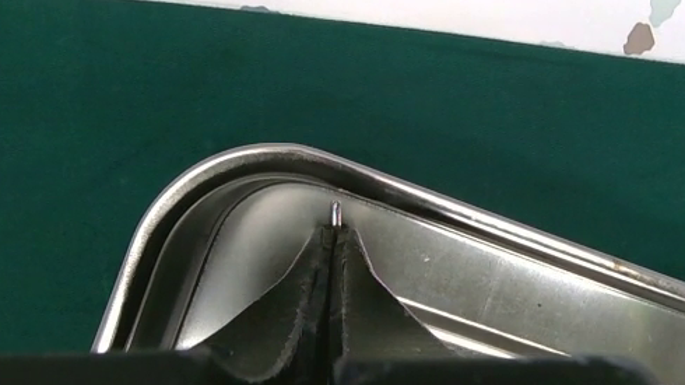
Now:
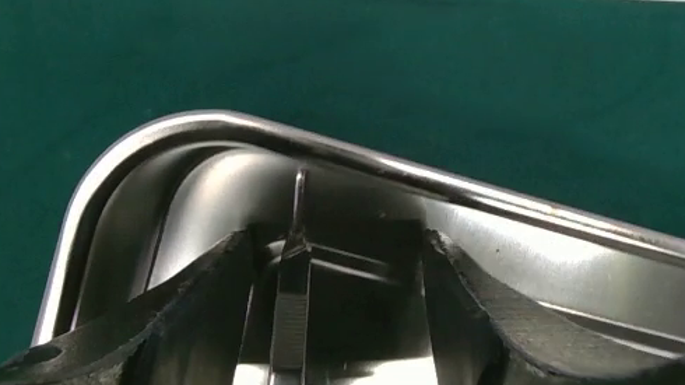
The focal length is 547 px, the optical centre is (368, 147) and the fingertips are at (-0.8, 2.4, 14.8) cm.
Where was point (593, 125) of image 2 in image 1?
[645, 185]
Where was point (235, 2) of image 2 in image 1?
[301, 41]
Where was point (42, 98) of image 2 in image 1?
[103, 122]
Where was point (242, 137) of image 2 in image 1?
[311, 172]
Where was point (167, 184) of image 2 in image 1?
[220, 212]
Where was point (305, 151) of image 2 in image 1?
[368, 192]
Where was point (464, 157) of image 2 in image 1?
[517, 206]
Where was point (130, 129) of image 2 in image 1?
[207, 156]
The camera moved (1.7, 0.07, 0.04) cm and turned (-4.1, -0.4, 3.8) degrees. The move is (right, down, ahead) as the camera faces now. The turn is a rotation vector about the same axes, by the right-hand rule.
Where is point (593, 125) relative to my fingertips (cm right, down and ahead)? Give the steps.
Same point in image 1: (645, 185)
Lens distortion: small
Without the rotation = (645, 185) rotated by (4.1, 0.4, -3.8) degrees = (650, 127)
Shift in x = 650 − 593 = 57 px
Pixels from centre = 650 − 368 = 282 px
Depth = (focal length × move right − pixels from centre × move ahead) ÷ shift = (547 × 1.7 − 282 × 0.04) ÷ 57 = (929.9 − 11.28) ÷ 57 = 918.62 ÷ 57 = 16.1 cm
Right of the camera = (x − centre x) × depth ÷ focal length = (593 − 368) × 16.1 ÷ 547 = 6.6 cm
Down from the camera = (y − centre y) × depth ÷ focal length = (125 − 147) × 16.1 ÷ 547 = -0.6 cm
Offset = (right, down, depth) − fingertips = (6.6, -0.6, 16.1) − (-0.8, 2.4, 14.8) = (7.4, -3.0, 1.3) cm
Would closing now pinch that exact spot? no
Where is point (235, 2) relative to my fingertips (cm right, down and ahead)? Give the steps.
Same point in image 1: (301, 41)
Lens distortion: small
Without the rotation = (301, 41) rotated by (4.1, 0.4, -3.8) degrees = (296, 5)
Shift in x = 296 − 235 = 61 px
Pixels from centre = 296 − 368 = -72 px
Depth = (focal length × move right − pixels from centre × move ahead) ÷ shift = (547 × 1.7 − (-72) × 0.04) ÷ 61 = (929.9 − (-2.88)) ÷ 61 = 932.78 ÷ 61 = 15.3 cm
Right of the camera = (x − centre x) × depth ÷ focal length = (235 − 368) × 15.3 ÷ 547 = -3.7 cm
Down from the camera = (y − centre y) × depth ÷ focal length = (2 − 147) × 15.3 ÷ 547 = -4.1 cm
Offset = (right, down, depth) − fingertips = (-3.7, -4.1, 15.3) − (-0.8, 2.4, 14.8) = (-2.9, -6.5, 0.5) cm
Would closing now pinch that exact spot? no
